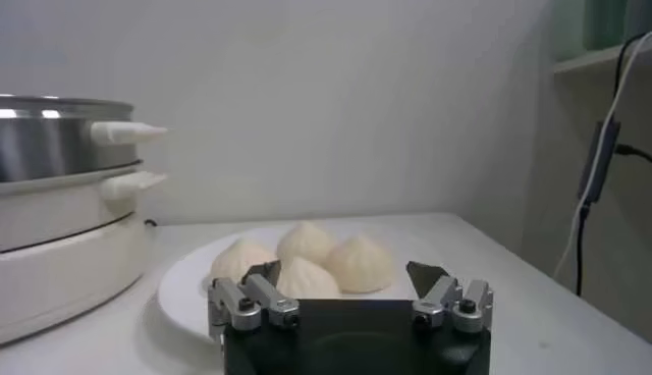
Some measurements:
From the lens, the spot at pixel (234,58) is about 61.9 cm away.
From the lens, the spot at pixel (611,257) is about 73.0 cm away.
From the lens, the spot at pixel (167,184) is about 66.7 cm away.
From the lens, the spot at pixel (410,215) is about 69.1 cm away.
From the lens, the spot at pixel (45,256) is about 31.6 cm away.
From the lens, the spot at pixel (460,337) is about 14.2 cm away.
